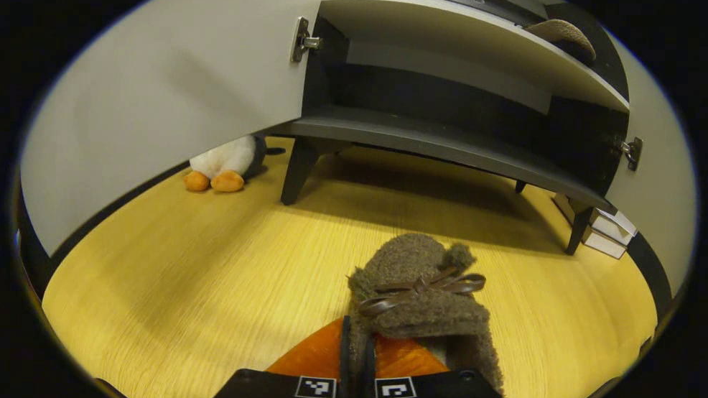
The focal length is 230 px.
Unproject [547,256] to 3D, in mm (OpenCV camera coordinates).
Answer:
(300, 94, 251)

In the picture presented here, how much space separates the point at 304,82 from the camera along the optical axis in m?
0.246

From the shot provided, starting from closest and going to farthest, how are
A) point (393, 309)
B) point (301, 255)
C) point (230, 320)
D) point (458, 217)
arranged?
1. point (393, 309)
2. point (230, 320)
3. point (301, 255)
4. point (458, 217)

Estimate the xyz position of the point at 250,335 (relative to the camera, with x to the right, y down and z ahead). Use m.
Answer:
(-0.086, 0.121, 0.139)

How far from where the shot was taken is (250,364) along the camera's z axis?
0.377 feet

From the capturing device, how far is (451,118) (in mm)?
479

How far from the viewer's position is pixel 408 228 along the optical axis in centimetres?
29.2

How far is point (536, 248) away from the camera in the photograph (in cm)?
26.8

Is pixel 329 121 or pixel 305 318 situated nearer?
pixel 305 318

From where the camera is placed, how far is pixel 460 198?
1.254 feet

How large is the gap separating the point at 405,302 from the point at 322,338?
0.165 ft

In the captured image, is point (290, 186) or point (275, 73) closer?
point (275, 73)

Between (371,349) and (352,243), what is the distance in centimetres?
17.2

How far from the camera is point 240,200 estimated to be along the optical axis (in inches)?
12.44

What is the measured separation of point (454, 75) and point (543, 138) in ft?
0.895

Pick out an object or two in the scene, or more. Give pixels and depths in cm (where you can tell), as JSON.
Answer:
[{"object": "plush penguin", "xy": [227, 165], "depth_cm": 32.5}, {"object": "shoe cabinet", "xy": [439, 140], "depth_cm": 25.1}, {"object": "brown fuzzy shoe", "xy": [421, 291]}, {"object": "wooden tabletop", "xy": [194, 260], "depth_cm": 20.0}]

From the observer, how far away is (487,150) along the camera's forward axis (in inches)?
10.16

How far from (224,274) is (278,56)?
0.248m
